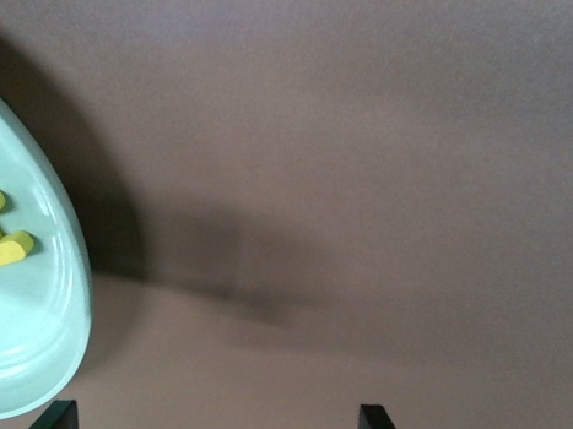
| the mint green plate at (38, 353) ahead of fingertips along the approach axis (cm) | 5.7 |
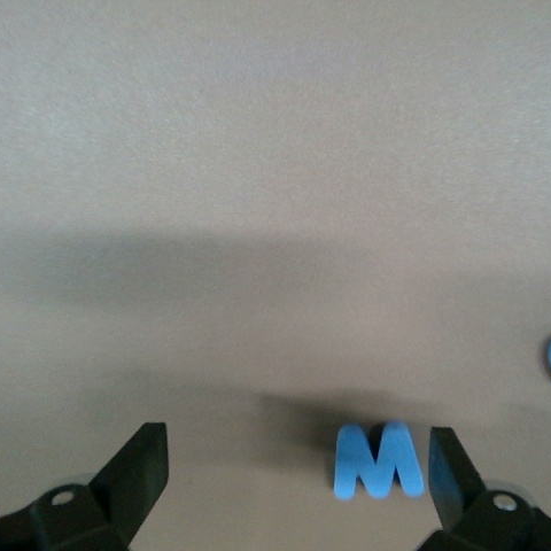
| the blue M-shaped letter ahead of fingertips along the approach axis (cm) | 2.1 |
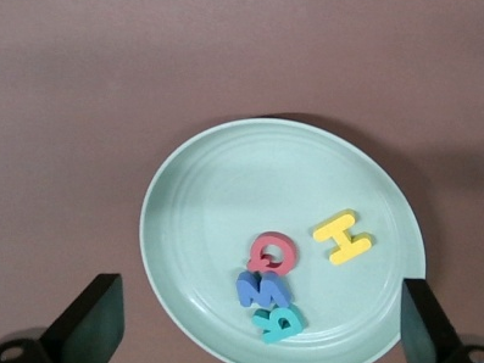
| the blue letter at (260, 289) ahead of fingertips along the approach axis (cm) | 17.0 |
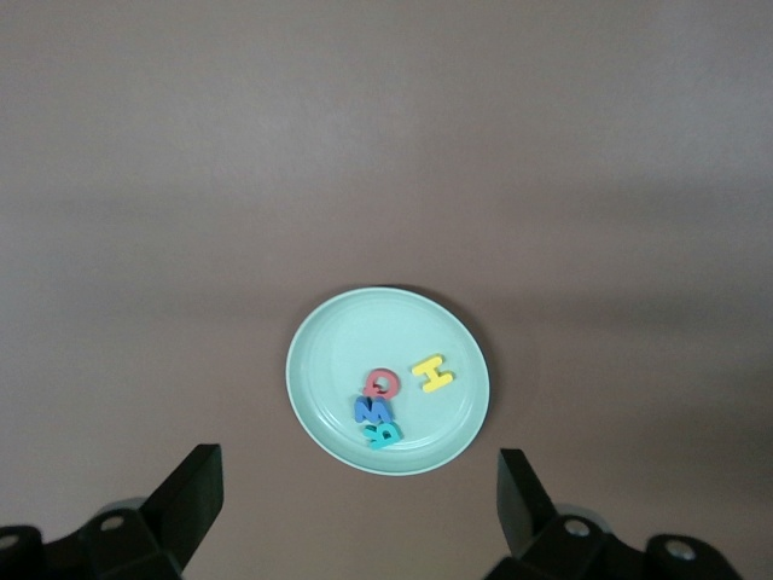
| the teal letter at (382, 435) ahead of fingertips along the approach axis (cm) | 31.2 |
